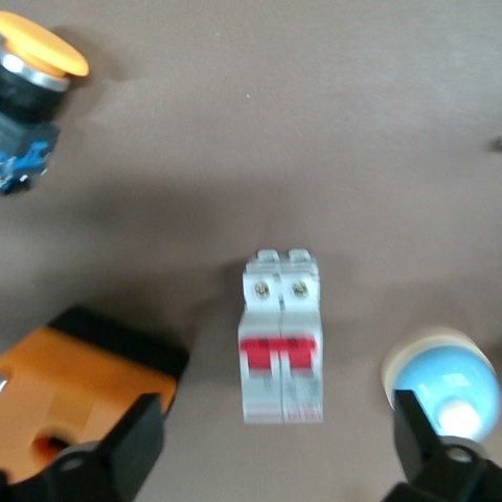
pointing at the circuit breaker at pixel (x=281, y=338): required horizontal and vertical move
0.1 cm to the right, 2.2 cm up
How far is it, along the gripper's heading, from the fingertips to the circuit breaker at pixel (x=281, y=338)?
1.0 cm
